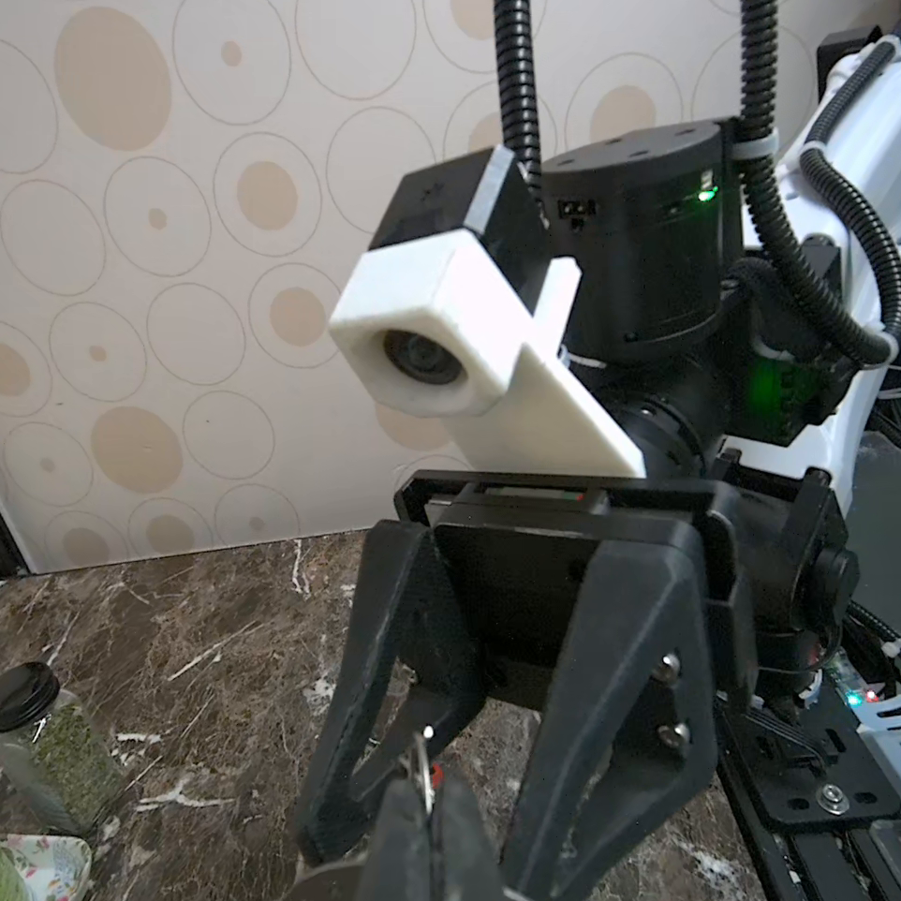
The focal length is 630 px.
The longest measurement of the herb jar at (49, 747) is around 11 centimetres.
